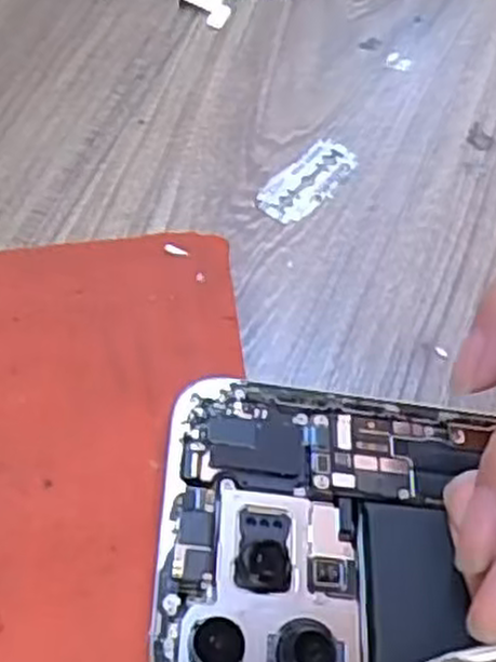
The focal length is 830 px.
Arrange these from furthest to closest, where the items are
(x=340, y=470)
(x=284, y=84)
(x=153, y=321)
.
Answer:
(x=284, y=84), (x=153, y=321), (x=340, y=470)

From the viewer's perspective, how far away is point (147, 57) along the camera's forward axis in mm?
337

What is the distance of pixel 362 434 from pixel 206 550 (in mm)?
50

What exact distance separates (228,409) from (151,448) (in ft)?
0.070

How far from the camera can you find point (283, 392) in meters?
0.203

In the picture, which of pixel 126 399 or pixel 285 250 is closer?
pixel 126 399

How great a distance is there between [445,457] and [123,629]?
3.41 inches

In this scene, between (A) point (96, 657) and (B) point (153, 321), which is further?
(B) point (153, 321)

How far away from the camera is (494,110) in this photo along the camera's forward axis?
31.9 centimetres

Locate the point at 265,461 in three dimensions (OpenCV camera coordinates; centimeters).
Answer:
(0.4, 3.1, 19.4)

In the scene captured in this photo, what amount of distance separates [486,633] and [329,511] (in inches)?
1.78

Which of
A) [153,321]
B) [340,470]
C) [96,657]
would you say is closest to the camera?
[96,657]

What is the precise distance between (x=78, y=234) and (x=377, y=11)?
16.4cm

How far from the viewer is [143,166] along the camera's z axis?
305 mm

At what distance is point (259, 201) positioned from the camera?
296mm

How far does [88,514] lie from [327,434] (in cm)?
6.0

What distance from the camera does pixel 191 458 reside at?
7.51 inches

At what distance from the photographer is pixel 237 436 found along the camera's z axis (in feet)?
0.644

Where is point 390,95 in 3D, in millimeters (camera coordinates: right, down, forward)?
(56, -92, 326)

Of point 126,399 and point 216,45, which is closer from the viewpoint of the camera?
point 126,399

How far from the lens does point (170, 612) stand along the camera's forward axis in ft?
0.558

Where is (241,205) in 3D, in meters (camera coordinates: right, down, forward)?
(-0.002, -0.045, 0.295)

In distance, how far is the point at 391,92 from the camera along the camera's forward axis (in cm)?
32.6
